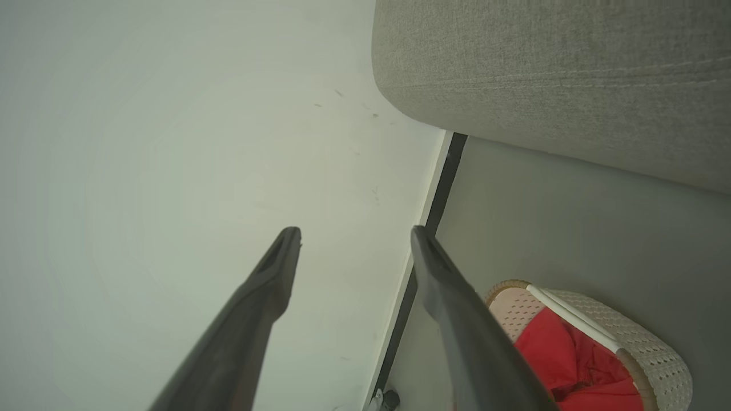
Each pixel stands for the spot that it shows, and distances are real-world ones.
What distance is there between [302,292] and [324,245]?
16.1 cm

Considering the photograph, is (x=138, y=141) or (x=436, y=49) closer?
(x=436, y=49)

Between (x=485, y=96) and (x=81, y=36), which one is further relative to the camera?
(x=81, y=36)

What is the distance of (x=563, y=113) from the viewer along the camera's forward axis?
17.6cm

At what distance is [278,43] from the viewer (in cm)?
51.1

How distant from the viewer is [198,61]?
0.49m

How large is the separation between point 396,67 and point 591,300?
42.2 centimetres

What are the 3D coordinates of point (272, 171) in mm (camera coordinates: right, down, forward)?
(-211, -126, 613)

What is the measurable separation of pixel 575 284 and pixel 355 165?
0.49 metres

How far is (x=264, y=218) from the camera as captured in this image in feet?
2.15

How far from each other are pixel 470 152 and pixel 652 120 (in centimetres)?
57.3

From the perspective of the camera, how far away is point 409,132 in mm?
646

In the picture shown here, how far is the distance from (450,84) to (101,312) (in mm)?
912

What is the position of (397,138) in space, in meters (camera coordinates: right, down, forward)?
(0.071, -0.210, 0.645)

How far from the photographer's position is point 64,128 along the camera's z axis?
480 mm

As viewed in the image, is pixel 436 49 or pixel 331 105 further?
pixel 331 105

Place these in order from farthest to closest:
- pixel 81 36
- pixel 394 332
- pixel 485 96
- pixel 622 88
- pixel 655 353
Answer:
pixel 394 332
pixel 81 36
pixel 655 353
pixel 485 96
pixel 622 88

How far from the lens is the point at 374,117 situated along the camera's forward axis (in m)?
0.61

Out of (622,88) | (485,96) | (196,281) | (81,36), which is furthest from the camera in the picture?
(196,281)

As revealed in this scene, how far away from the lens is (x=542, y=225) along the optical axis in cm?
49.5

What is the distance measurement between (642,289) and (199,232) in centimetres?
81.5

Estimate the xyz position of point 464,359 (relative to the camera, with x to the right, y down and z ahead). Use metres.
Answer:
(0.024, 0.032, 0.066)

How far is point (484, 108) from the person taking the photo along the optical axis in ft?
0.80
